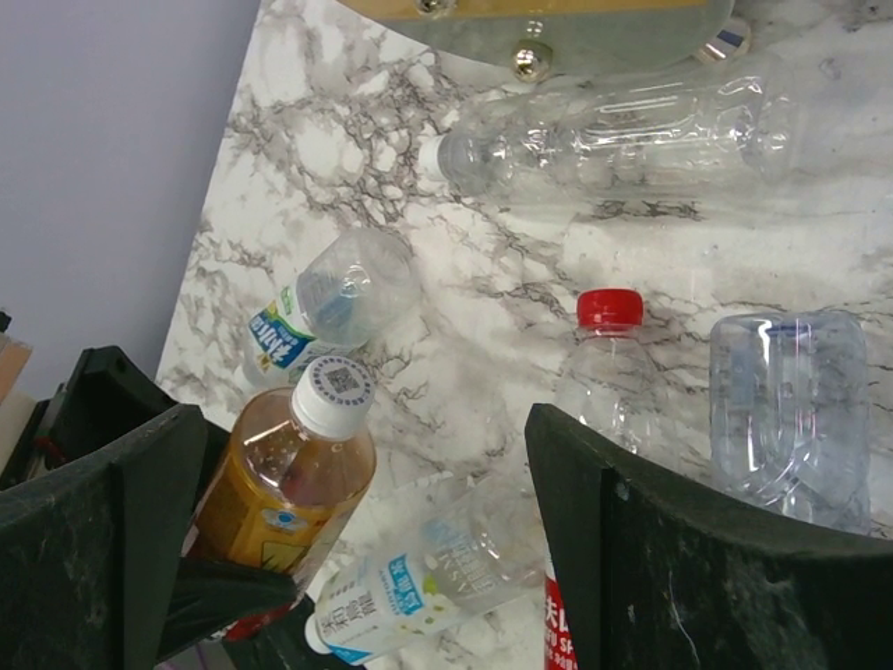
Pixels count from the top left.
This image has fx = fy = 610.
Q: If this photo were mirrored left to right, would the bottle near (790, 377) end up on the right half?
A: no
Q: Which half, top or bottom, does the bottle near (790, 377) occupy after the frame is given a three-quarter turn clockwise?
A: top
